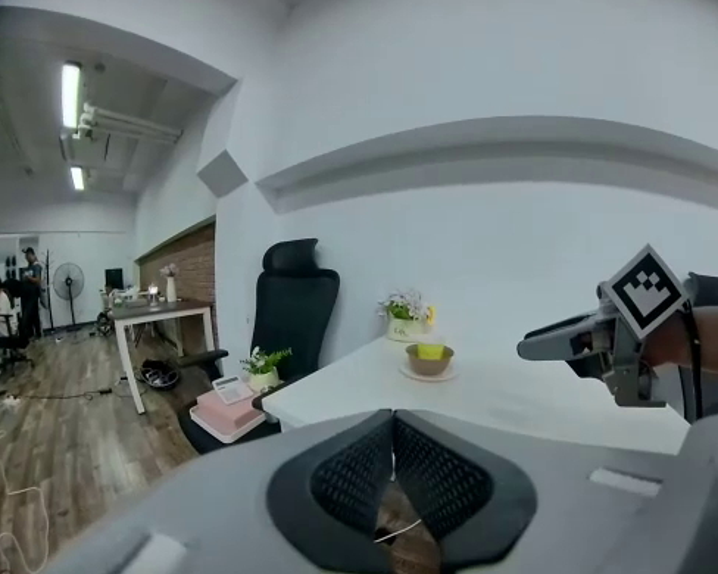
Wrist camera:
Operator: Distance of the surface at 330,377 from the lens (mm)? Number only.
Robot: 492
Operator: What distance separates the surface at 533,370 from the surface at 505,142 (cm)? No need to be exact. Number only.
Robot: 77
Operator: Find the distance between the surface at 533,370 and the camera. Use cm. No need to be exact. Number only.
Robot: 45
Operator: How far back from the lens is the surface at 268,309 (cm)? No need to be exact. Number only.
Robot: 109
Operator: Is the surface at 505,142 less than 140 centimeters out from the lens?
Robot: Yes
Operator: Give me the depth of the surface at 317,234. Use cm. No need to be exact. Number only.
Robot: 110
